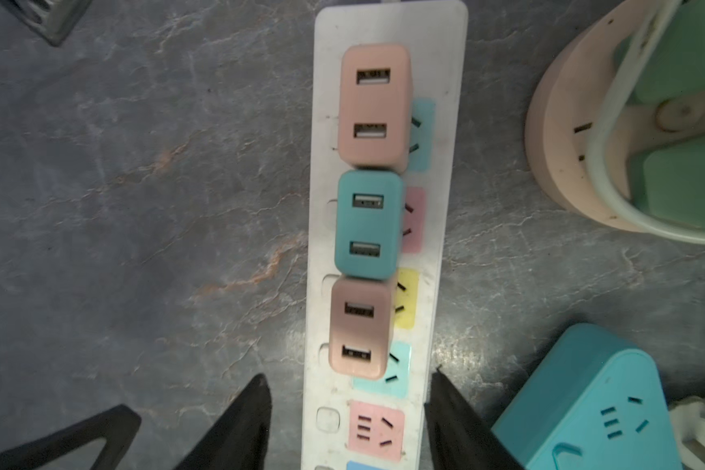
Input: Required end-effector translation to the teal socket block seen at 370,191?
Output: Right 0.009 m, up 0.055 m, forward 0.043 m
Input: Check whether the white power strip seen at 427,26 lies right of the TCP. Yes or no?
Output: Yes
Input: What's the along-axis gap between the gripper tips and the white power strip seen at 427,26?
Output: 0.105 m
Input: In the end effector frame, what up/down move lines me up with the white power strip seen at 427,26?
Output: Up 0.116 m
